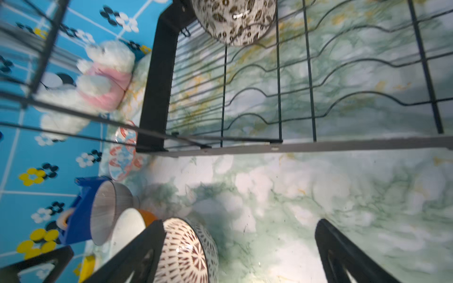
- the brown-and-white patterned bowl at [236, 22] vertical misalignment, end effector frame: 132 mm up
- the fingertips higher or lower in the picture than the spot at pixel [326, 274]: higher
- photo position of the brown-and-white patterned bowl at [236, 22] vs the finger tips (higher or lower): higher
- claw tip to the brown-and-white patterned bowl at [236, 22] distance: 283 mm
